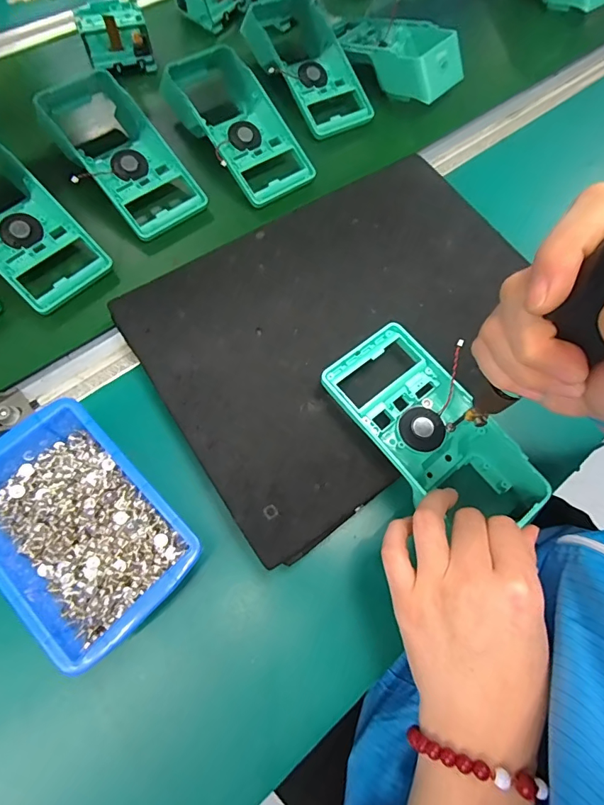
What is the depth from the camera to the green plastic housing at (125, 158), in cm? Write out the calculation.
Edges: (64, 83), (176, 225)
Physical size across the line of sight ≈ 18.2 cm
Apparent size = sqrt((176 - 64)^2 + (225 - 83)^2) = 181 px
Focal length ≈ 420 px
Depth = focal length * physical size / apparent size = 420 * 18.2 / 181 = 42.2 cm
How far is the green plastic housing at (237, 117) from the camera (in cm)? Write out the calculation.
Edges: (188, 56), (282, 197)
Physical size across the line of sight ≈ 17.8 cm
Apparent size = sqrt((282 - 188)^2 + (197 - 56)^2) = 169 px
Depth = focal length * physical size / apparent size = 420 * 17.8 / 169 = 44.2 cm
